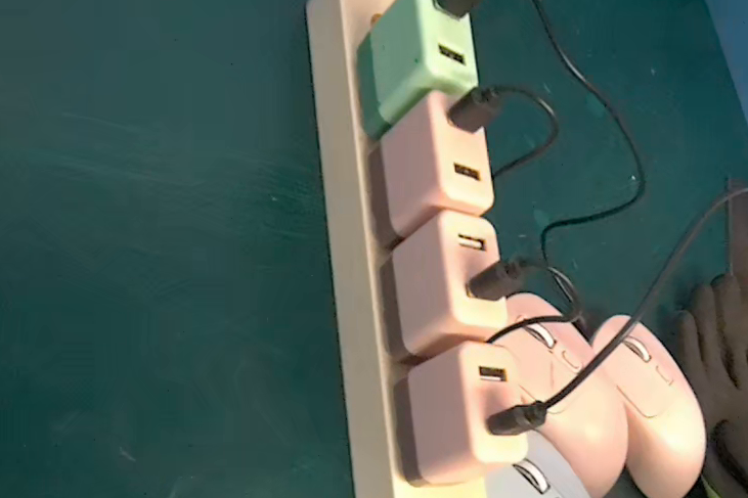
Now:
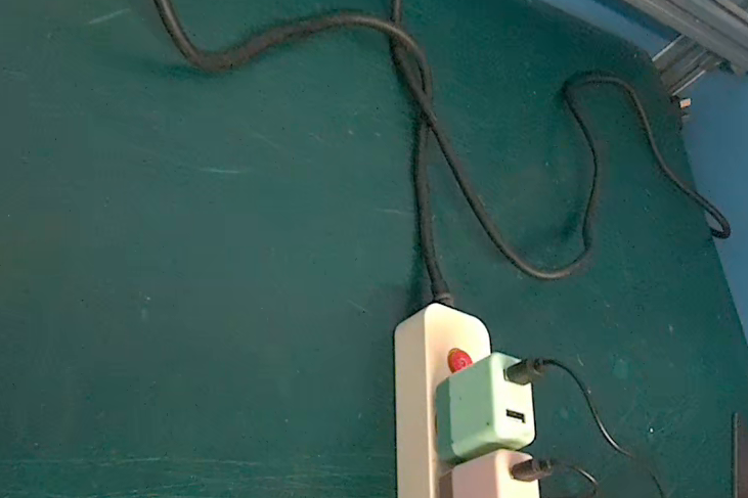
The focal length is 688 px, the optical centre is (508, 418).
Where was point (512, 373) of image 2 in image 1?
[442, 0]
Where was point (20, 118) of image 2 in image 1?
out of view
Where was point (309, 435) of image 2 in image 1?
[205, 109]
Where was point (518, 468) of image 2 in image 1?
[456, 110]
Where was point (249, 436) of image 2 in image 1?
[122, 95]
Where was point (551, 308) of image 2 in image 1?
[505, 20]
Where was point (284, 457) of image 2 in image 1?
[173, 128]
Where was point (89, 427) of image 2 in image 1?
out of view
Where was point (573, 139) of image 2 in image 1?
out of view
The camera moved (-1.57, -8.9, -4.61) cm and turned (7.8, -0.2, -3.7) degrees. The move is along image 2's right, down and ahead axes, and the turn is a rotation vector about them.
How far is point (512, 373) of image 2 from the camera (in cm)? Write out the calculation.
In image 1: (442, 0)
Lens distortion: small, but non-square pixels can throw off triangulation
Depth by eye ≈ 31.0 cm
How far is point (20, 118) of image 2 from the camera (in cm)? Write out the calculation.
In image 1: out of view, so can't triangulate
Depth by eye ≈ 27.1 cm
